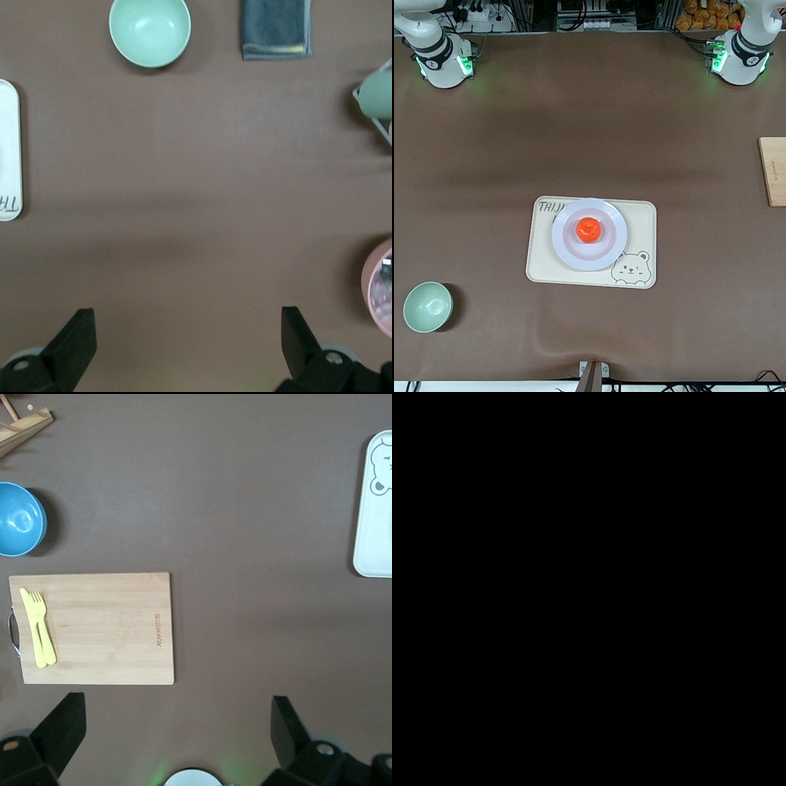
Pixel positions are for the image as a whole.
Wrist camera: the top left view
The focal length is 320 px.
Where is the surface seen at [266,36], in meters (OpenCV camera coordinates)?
(0.125, -0.283, 0.552)

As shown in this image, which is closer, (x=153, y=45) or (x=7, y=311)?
(x=153, y=45)

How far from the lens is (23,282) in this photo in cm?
65.4

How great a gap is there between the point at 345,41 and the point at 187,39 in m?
0.286

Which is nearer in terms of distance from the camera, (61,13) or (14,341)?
(61,13)

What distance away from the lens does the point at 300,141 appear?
586 millimetres

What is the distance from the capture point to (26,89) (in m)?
0.599

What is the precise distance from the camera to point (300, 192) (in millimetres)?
599

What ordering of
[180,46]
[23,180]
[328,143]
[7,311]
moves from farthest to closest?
[7,311] → [23,180] → [328,143] → [180,46]

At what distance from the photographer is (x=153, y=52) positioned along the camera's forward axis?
56.4 cm

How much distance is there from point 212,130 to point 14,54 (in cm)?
38.9

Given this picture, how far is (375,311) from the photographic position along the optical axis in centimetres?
56.6

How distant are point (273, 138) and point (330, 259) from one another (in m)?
0.264

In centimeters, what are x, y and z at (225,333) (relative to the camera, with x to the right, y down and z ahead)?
(6.2, 28.4, 64.8)

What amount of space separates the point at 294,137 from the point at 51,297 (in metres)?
0.579

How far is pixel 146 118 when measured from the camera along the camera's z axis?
0.595 m

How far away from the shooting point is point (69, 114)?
601 millimetres
